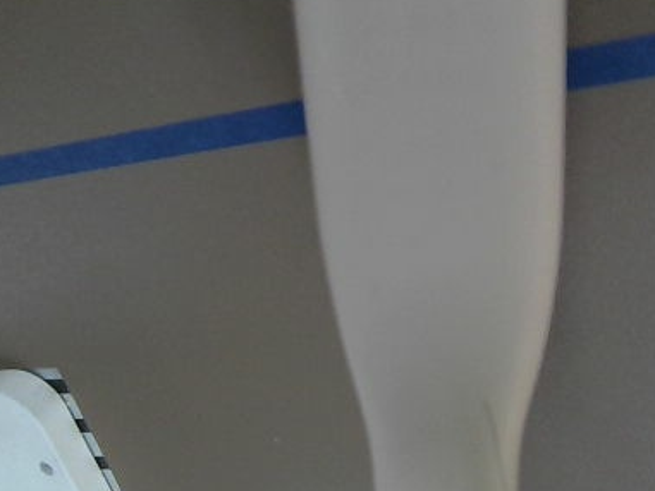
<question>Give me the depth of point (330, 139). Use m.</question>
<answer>0.144</answer>
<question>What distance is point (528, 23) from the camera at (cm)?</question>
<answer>14.0</answer>
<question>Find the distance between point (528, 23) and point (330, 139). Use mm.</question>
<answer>40</answer>
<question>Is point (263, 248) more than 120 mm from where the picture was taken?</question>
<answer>yes</answer>
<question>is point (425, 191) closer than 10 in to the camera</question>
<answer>yes</answer>
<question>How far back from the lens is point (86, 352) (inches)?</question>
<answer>12.0</answer>
